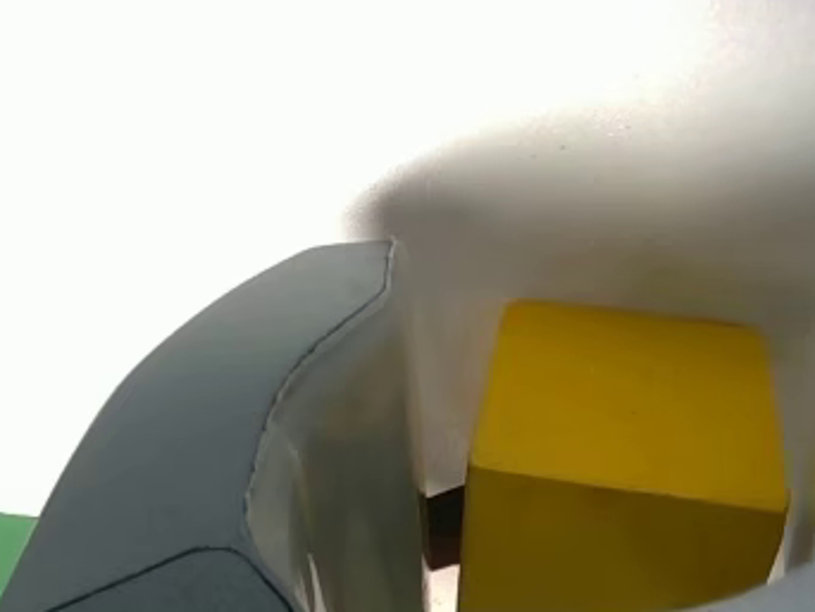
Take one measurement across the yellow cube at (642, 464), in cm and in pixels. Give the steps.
Actual size ≈ 4.0 cm
Endpoints: (470, 456), (784, 472)
Size in pixels = √((784 − 470)² + (472 − 456)²) = 314 px
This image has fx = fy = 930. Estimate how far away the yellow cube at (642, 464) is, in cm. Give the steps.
Distance from the camera = focal length × actual size / size in pixels = 930 × 4.0 / 314 = 11.8 cm
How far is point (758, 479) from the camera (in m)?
0.116
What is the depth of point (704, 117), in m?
0.127
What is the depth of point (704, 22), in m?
0.119
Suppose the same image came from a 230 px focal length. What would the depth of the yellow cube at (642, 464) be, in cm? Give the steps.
Distance from the camera = focal length × actual size / size in pixels = 230 × 4.0 / 314 = 2.9 cm
